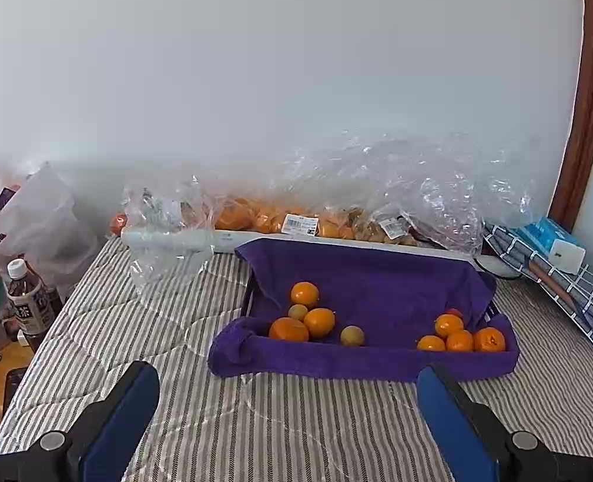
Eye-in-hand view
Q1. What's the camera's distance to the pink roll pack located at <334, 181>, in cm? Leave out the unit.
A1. Not in the image

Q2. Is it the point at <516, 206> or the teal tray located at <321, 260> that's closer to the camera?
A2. No teal tray in this image

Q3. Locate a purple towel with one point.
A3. <371, 360>

